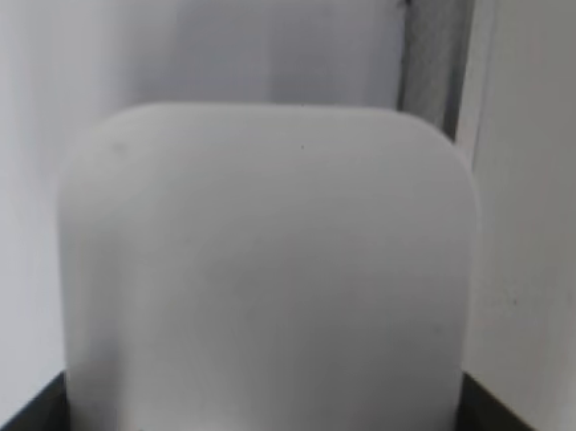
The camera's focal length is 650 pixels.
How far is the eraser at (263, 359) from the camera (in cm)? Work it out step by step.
True span ≈ 6.1 cm
Endpoints: (67, 359), (461, 359)
Apparent span = 461 - 67 = 394 px
Distance from the camera = focal length * true span / apparent span = 650 * 6.1 / 394 = 10.1 cm
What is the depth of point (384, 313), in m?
0.099
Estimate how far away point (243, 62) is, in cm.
15.7
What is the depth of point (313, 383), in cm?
10.1
